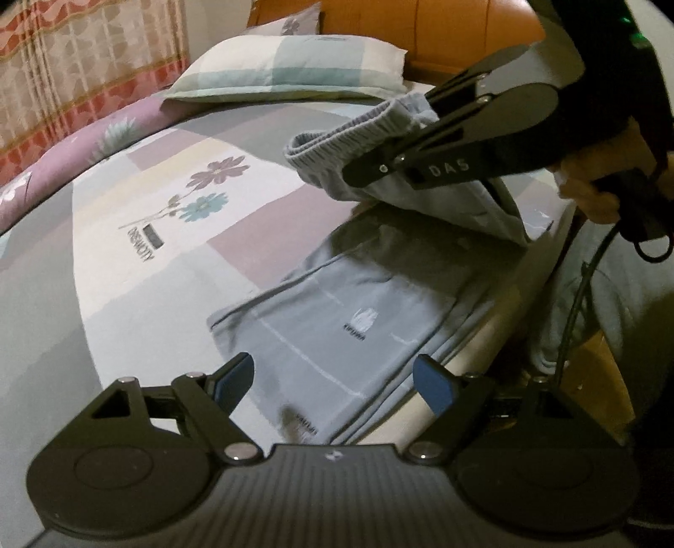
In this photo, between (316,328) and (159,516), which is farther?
(316,328)

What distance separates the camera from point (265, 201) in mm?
384

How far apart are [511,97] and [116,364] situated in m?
0.33

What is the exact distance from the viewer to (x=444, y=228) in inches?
11.64

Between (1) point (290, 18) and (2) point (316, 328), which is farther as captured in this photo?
(1) point (290, 18)

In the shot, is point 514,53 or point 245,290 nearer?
point 514,53

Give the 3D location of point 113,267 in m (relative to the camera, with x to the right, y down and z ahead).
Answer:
(-0.271, -0.022, 0.320)

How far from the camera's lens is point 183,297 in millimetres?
274

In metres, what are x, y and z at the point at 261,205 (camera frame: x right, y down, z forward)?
(-0.089, -0.099, 0.376)

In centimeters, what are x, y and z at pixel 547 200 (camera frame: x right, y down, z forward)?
(29.4, -11.6, 34.6)

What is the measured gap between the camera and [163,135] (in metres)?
0.70

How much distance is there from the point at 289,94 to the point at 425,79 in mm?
500

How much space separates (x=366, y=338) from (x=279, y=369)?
0.07m

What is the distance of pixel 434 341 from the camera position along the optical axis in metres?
0.21

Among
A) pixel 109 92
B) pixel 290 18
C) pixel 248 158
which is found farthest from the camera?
pixel 109 92

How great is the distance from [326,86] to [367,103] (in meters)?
0.11

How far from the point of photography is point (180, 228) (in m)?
0.36

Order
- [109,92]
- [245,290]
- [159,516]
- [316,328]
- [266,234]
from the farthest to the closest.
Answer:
1. [109,92]
2. [266,234]
3. [245,290]
4. [316,328]
5. [159,516]

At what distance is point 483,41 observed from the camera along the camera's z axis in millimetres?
652

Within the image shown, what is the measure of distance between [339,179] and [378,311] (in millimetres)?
101

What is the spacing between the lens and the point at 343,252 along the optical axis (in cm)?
28.1

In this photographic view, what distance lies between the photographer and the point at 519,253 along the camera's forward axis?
27.4cm

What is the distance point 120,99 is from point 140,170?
195.1 cm
